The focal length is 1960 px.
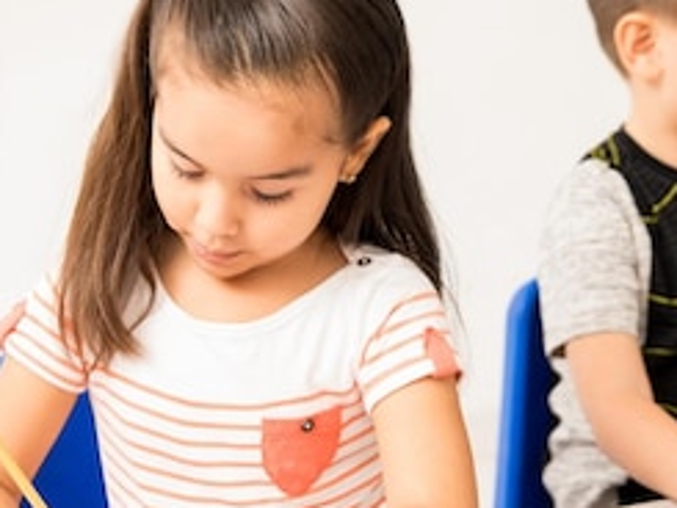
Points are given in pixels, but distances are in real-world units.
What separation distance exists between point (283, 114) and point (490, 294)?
80.3 inches

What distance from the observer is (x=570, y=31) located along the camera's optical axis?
11.1 feet

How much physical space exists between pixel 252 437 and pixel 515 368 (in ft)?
1.36

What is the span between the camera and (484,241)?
339cm

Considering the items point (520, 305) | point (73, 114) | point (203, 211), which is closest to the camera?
point (203, 211)

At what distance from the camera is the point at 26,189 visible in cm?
298

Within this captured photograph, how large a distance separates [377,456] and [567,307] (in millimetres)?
305

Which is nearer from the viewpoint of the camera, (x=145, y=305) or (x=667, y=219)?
(x=145, y=305)

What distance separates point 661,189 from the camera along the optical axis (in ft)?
6.44

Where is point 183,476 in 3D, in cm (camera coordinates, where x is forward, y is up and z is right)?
(160, -18, -13)

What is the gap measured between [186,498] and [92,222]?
24 centimetres

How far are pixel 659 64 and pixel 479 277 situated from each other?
1.41m

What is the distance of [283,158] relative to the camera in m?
1.44

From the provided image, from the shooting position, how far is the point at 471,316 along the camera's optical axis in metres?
3.45

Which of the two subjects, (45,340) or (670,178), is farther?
(670,178)

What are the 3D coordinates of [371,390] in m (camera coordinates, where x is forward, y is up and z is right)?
(1.55, -0.11, 0.03)

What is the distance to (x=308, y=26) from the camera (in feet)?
4.76

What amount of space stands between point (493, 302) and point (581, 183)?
4.89 ft

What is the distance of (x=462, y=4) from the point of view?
3263 mm

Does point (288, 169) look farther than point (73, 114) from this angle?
No

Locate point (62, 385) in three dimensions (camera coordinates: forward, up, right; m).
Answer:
(1.60, -0.11, -0.23)

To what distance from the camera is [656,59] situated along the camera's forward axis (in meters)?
2.04

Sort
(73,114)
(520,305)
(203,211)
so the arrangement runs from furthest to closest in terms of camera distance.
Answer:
(73,114) > (520,305) > (203,211)
